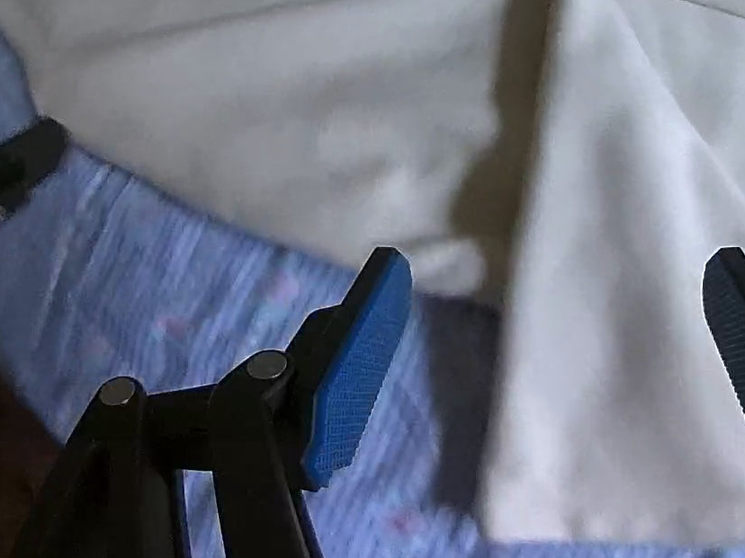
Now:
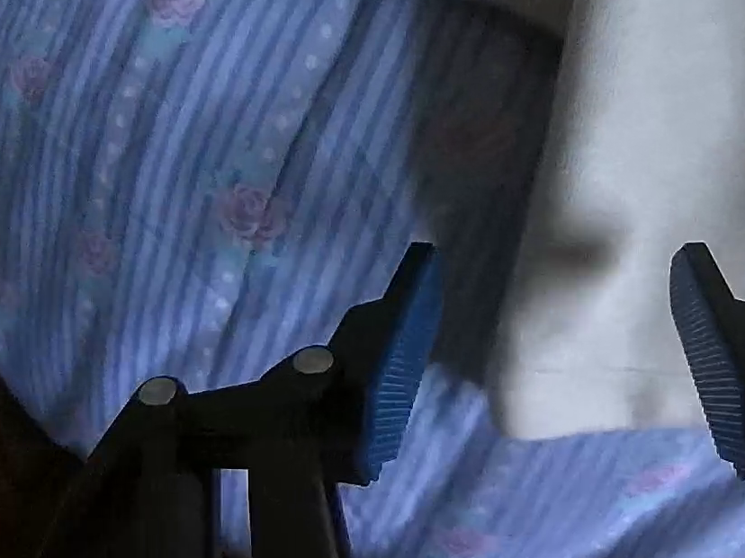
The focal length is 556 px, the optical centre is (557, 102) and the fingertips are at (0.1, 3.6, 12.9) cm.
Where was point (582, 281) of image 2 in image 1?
[522, 448]
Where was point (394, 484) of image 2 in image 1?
out of view
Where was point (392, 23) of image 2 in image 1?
[411, 310]
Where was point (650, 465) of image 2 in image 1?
out of view
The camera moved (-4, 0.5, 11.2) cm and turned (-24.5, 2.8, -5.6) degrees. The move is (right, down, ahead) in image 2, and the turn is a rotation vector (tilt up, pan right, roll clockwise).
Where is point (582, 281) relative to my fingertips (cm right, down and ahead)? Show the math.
In image 1: (522, 448)
Lens distortion: too large to triangulate
Estimated depth ≈ 12.2 cm
Right of the camera ≈ 0.6 cm
Down from the camera ≈ 4.1 cm
From the fingertips = (right, down, depth) − fingertips = (0.6, 4.1, 12.2) − (0.1, 3.6, 12.9) = (0.5, 0.5, -0.7) cm
Between the fingers? yes
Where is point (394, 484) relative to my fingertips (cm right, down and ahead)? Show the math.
In image 1: out of view, so can't triangulate
Estimated depth ≈ 13.9 cm
Right of the camera ≈ -5.1 cm
Down from the camera ≈ 12.1 cm
From the fingertips = (right, down, depth) − fingertips = (-5.1, 12.1, 13.9) − (0.1, 3.6, 12.9) = (-5.2, 8.5, 1.0) cm
Between the fingers? no
